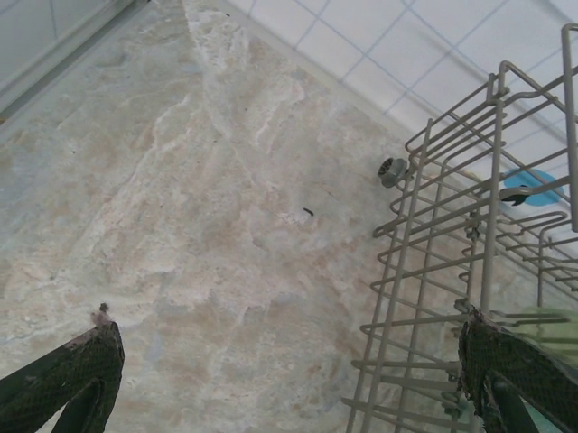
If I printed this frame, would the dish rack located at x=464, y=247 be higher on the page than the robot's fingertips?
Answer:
yes
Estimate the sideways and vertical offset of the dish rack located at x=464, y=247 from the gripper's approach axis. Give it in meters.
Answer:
0.22 meters right, 0.16 meters down
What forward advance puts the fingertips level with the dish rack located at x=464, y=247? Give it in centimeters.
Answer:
30 centimeters
